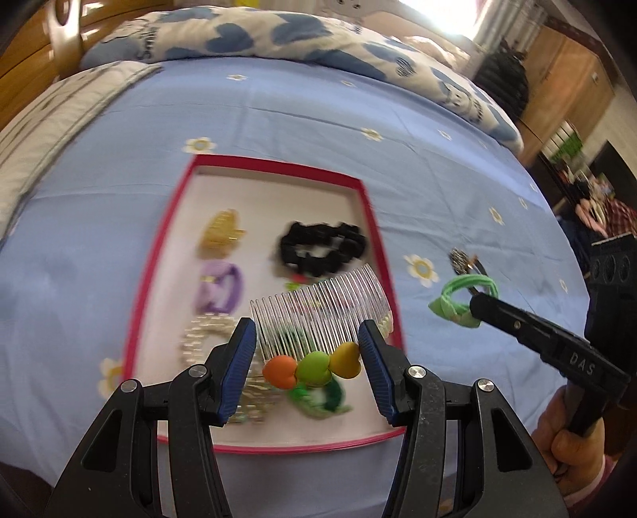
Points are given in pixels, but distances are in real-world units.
**How far is it from the spot at pixel (249, 389) over to the spot at pixel (452, 242)?**
~13.3 inches

**Range to the spot at pixel (251, 188)?**
~10.9 inches

**Tell me the distance between the camera and the spot at pixel (466, 92).**
~27.7 inches

**Please verify whether the lens is less than 5 inches from the spot at pixel (249, 389).**
no

